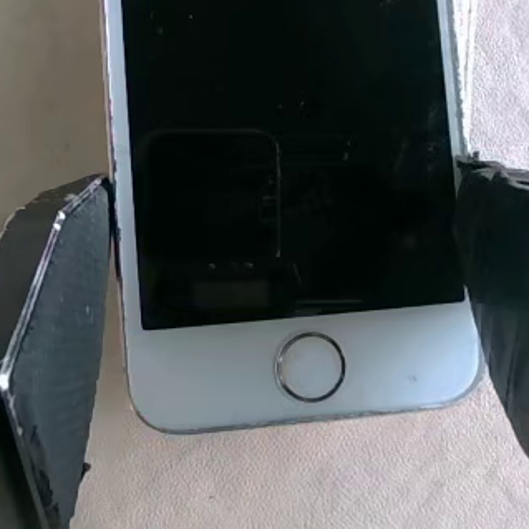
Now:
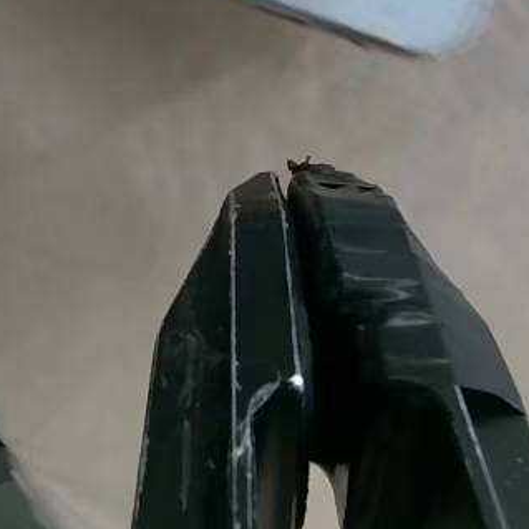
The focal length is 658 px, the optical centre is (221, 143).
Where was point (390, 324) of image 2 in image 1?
on the gripper
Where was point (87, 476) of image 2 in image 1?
out of view
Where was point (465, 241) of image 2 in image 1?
out of view
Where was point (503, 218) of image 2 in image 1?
out of view
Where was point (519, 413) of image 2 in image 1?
on the gripper
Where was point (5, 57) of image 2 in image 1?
out of view
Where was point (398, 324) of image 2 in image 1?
on the gripper
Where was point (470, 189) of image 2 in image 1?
out of view
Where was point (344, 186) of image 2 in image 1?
on the gripper
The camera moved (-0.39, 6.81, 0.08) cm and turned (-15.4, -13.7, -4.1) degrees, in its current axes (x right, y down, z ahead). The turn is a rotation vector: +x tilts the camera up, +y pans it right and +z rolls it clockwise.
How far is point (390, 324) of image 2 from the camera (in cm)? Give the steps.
Same point in image 1: it moves with the camera, so can't triangulate
Estimated depth ≈ 5.9 cm
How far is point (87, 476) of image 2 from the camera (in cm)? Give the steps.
Same point in image 1: out of view, so can't triangulate
Estimated depth ≈ 14.6 cm
